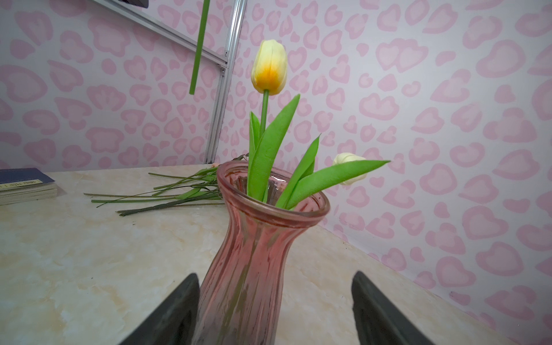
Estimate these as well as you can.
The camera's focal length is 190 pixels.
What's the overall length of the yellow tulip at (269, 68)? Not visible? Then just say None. About 45 mm, I think.
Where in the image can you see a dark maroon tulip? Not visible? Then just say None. None
